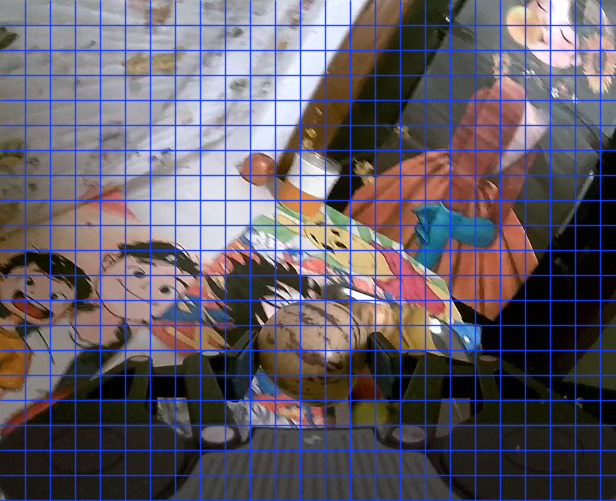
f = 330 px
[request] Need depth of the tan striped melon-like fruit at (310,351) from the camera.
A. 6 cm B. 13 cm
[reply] B
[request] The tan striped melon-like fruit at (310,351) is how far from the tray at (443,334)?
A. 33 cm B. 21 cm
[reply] A
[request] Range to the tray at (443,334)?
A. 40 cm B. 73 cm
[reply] A
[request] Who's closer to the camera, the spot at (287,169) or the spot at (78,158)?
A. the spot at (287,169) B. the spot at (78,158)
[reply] B
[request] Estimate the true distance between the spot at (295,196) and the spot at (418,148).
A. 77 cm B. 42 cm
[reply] B
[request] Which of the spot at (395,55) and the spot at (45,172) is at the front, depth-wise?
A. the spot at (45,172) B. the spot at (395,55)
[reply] A
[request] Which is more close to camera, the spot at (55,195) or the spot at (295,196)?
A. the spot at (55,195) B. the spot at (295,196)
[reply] A
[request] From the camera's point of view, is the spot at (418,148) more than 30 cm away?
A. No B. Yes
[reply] B
